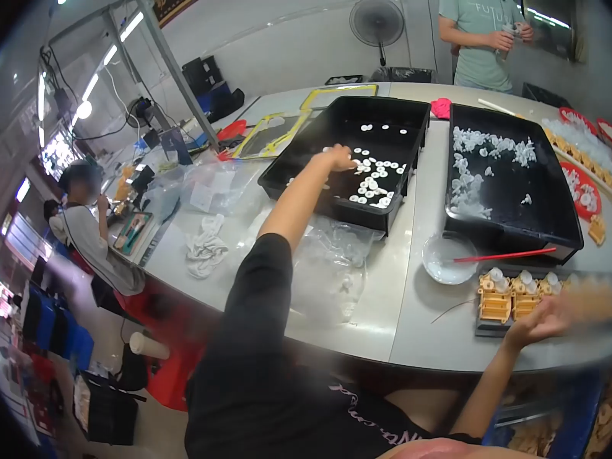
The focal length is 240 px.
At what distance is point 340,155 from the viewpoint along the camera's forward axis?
510 mm

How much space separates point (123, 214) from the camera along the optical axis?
3.052ft

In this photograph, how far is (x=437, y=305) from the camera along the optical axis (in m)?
0.372

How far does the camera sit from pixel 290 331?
0.413 metres

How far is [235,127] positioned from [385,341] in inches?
42.73

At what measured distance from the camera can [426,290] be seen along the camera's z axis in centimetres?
39.8

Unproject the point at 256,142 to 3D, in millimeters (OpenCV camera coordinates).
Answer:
(-209, -356, 910)

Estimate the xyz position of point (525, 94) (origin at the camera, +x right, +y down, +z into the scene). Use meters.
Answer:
(1.518, -0.952, 0.874)

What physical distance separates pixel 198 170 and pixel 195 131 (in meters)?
0.423

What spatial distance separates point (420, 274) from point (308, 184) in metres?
0.280

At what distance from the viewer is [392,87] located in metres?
0.924

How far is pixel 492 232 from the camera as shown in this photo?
0.320 metres

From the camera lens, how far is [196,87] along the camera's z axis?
2.096 meters

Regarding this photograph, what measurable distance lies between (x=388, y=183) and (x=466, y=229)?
0.260 m

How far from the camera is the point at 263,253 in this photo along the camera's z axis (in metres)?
0.305

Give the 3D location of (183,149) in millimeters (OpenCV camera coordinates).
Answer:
(-585, -373, 957)

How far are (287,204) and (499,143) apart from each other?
70.2 centimetres

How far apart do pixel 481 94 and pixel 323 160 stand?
3.113 feet
